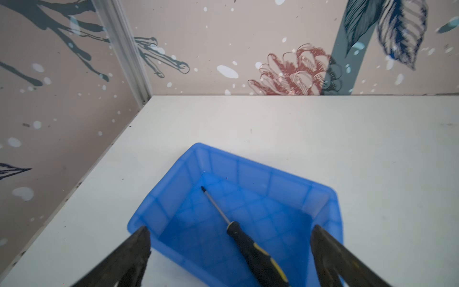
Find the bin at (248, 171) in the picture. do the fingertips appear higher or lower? lower
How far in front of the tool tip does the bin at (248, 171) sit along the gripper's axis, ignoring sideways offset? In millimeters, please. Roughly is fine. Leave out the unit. 121
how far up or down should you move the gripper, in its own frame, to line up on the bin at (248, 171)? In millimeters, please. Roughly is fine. down: 50
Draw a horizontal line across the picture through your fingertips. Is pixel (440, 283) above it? no
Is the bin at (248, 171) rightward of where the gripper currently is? yes
